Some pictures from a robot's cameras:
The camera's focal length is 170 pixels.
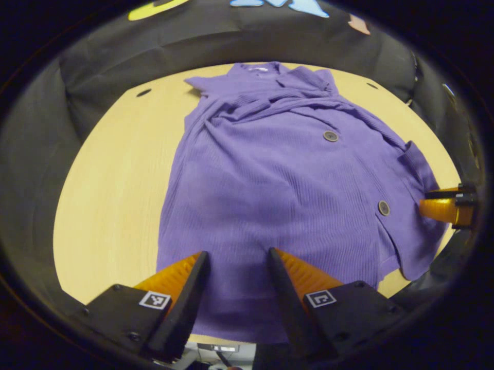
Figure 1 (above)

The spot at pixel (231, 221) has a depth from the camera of 16 cm.
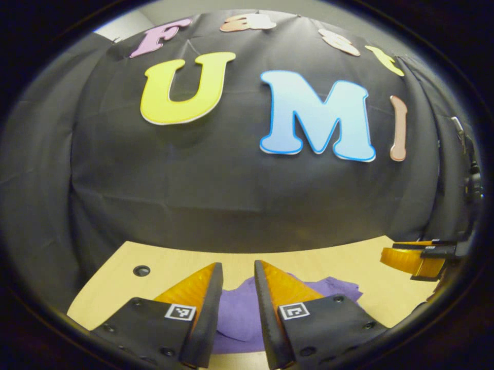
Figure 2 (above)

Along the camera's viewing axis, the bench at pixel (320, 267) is 44 cm out.
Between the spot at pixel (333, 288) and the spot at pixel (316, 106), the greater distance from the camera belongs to the spot at pixel (316, 106).
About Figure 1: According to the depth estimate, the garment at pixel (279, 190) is 17 cm from the camera.
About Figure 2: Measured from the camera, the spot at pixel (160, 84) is 44 cm away.
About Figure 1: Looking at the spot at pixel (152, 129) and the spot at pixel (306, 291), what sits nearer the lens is the spot at pixel (306, 291).
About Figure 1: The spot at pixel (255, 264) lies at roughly 13 cm from the camera.
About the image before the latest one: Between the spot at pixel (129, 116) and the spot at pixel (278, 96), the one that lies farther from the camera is the spot at pixel (129, 116).
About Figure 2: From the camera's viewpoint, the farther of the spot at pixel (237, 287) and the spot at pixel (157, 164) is the spot at pixel (157, 164).
